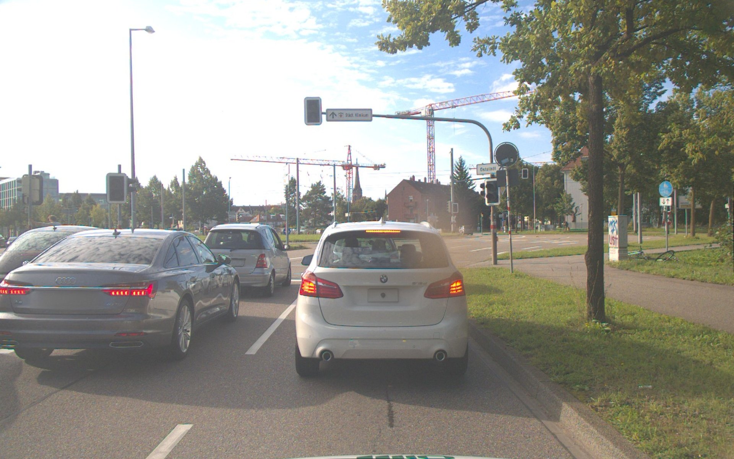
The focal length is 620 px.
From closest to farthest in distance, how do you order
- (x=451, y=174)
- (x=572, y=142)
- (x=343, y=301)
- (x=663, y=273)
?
(x=343, y=301) < (x=663, y=273) < (x=572, y=142) < (x=451, y=174)

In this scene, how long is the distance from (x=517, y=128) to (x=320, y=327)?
5322 mm

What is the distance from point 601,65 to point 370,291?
4.26m

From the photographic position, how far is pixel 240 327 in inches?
376

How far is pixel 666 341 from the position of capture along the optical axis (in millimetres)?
7021

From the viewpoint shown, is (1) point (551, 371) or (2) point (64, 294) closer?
(1) point (551, 371)

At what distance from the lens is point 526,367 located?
20.4 ft

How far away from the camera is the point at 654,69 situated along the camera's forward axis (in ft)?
32.8

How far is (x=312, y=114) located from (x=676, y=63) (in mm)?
15762

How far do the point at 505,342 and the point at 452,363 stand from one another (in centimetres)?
173

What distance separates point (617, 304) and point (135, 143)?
889 inches

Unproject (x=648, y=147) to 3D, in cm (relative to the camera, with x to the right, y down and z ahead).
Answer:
(1343, -362, 3004)

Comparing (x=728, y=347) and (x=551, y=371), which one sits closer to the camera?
(x=551, y=371)

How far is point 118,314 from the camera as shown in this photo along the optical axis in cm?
622

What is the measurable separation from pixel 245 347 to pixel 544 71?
5.86 m

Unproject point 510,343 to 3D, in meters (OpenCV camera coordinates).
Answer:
(1.63, 1.33, 7.32)

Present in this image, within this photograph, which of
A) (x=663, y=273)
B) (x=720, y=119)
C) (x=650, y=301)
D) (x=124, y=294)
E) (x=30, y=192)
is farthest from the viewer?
(x=30, y=192)

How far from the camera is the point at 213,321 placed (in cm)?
926

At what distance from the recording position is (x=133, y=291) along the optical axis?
6.30m

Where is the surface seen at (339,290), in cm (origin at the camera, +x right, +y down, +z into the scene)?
(-32, 59, 582)

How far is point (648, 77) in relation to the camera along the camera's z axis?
33.1ft

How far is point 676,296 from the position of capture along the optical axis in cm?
1122

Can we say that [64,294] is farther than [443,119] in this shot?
No
